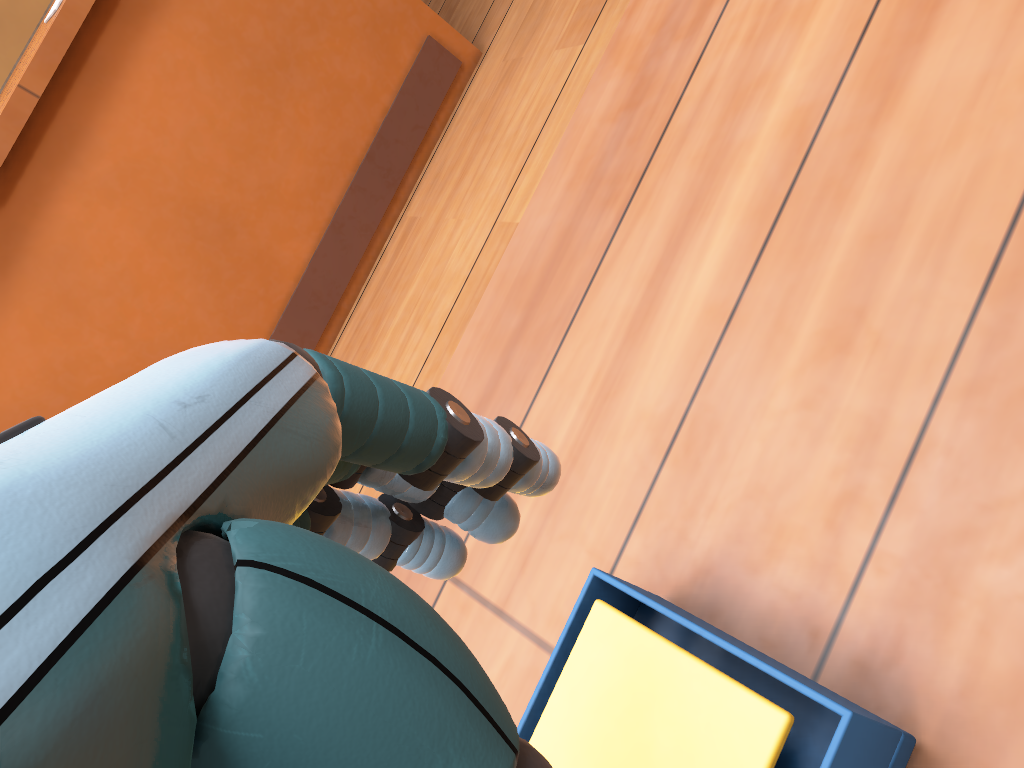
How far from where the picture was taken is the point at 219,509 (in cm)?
8.6

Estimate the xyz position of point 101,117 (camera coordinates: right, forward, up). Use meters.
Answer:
(-1.008, 2.171, 0.654)

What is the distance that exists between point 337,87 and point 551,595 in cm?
228.8

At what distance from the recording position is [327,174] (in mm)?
2512

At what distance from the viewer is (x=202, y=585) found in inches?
3.00

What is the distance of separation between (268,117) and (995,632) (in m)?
2.388

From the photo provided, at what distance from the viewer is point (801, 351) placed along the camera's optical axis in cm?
41.0

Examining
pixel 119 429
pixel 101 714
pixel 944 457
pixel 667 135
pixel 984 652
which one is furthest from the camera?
pixel 667 135

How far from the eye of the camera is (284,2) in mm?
2361

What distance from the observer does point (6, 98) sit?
214.8 cm

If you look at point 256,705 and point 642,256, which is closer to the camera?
point 256,705

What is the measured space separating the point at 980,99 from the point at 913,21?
0.074 m

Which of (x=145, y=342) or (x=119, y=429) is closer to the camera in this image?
(x=119, y=429)

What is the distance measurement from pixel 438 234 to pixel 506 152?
0.944ft

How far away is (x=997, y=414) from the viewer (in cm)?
33.2

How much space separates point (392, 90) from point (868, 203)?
2.346m

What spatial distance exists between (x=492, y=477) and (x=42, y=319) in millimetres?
2329

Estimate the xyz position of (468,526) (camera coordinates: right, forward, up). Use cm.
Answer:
(-0.9, 18.5, -3.0)

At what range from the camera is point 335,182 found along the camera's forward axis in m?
2.529

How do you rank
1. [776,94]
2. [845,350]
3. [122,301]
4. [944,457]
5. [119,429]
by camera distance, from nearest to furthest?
[119,429], [944,457], [845,350], [776,94], [122,301]

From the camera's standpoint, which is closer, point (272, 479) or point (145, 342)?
point (272, 479)

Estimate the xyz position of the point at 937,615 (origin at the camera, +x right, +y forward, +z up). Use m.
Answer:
(0.153, 0.317, -0.083)

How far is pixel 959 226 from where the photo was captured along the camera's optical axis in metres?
0.377
